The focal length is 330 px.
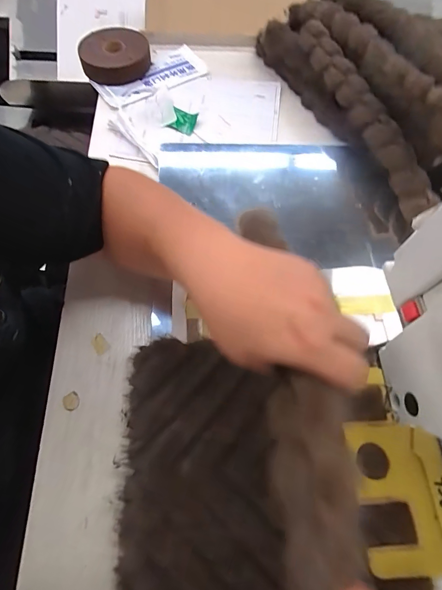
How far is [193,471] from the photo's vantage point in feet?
1.030

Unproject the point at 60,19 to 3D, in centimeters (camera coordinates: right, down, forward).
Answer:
(-41.7, -71.1, 83.3)

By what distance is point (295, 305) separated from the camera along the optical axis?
0.227 metres

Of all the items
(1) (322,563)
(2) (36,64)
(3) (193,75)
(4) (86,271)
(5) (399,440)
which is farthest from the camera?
(2) (36,64)

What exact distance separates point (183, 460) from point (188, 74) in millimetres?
657

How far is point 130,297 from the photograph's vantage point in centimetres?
40.4

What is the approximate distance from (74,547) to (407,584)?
0.302 meters

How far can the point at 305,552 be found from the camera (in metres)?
0.193

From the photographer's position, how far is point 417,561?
0.991 ft

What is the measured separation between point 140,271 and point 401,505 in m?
0.358

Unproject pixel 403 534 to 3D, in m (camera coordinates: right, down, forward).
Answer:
(0.166, 0.220, 0.311)

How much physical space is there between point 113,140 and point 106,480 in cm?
50.7

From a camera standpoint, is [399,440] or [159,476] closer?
[159,476]

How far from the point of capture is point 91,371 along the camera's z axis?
0.383 m

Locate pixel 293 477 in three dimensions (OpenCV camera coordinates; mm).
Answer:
(45, 115, 211)

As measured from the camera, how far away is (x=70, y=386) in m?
0.373

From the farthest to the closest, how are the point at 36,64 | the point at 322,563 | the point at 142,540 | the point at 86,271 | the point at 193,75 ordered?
1. the point at 36,64
2. the point at 193,75
3. the point at 86,271
4. the point at 142,540
5. the point at 322,563

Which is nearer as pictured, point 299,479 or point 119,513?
point 299,479

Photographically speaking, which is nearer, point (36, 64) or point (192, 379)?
point (192, 379)

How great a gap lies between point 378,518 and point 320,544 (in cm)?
16.3

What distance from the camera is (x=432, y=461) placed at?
13.17 inches

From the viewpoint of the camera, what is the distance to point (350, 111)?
20.37 inches

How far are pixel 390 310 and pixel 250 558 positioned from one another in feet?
0.987
